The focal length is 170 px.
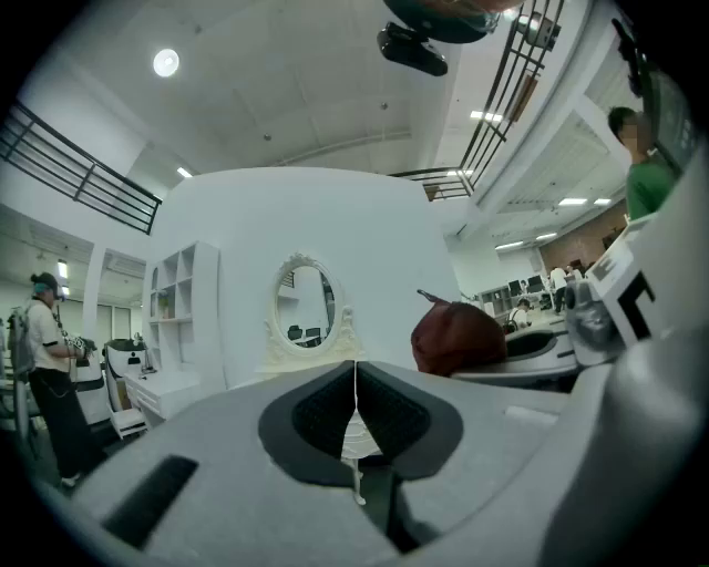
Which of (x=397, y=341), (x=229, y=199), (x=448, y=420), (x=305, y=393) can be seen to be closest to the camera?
(x=448, y=420)

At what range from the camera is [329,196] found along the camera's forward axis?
126.4 cm

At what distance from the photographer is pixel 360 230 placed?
116.8 cm

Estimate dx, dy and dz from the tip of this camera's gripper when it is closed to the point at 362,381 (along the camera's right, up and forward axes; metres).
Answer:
(-0.004, -0.010, -0.013)

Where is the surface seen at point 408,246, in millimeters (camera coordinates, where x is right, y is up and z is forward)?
(361, 244, 1108)

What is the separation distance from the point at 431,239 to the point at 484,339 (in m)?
1.128

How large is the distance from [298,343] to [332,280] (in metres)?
0.508

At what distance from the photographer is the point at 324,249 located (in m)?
1.175

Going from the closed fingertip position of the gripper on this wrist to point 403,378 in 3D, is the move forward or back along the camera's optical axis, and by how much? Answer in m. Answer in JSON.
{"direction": "back", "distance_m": 0.032}

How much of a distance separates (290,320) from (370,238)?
81.9 centimetres

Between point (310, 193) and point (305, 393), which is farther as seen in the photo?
point (310, 193)

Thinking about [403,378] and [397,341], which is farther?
[397,341]

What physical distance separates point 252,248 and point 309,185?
29.23 inches

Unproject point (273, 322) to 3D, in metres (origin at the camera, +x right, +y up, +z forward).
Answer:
(-0.589, -0.294, 1.101)

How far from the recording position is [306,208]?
1270mm

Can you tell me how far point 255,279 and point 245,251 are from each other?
29.6cm

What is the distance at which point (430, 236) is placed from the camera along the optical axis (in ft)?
3.628

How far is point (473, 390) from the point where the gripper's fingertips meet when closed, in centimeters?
6.9

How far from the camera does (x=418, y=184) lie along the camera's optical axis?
120.1cm

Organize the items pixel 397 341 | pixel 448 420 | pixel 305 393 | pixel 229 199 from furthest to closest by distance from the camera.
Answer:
pixel 229 199 > pixel 397 341 > pixel 305 393 > pixel 448 420

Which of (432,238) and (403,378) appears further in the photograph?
(432,238)

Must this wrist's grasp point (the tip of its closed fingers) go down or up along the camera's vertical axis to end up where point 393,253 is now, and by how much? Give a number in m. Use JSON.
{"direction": "up", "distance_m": 0.249}

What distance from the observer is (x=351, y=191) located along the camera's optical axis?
1248 mm

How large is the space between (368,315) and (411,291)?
318 millimetres

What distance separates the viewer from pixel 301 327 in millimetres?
1125

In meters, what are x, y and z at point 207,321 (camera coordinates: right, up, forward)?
(-1.223, -0.332, 1.094)

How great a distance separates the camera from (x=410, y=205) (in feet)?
3.829
